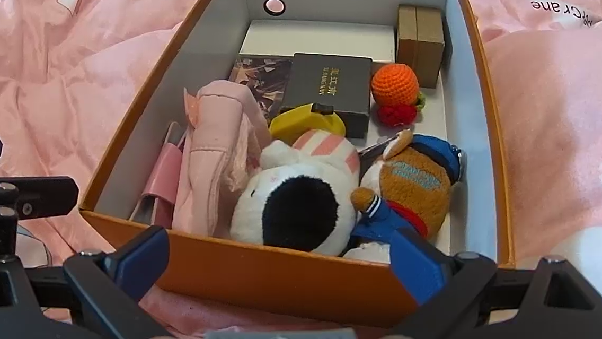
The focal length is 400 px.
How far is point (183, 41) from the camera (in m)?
0.286
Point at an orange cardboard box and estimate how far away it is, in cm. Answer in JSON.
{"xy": [266, 276], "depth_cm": 19.7}
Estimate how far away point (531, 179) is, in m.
0.225
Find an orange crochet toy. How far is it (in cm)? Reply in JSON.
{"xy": [395, 88], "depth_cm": 32.4}
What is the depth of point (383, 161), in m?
0.257
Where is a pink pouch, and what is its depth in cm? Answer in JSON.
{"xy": [209, 163], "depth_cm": 24.0}
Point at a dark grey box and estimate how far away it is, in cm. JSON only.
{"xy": [330, 91], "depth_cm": 33.7}
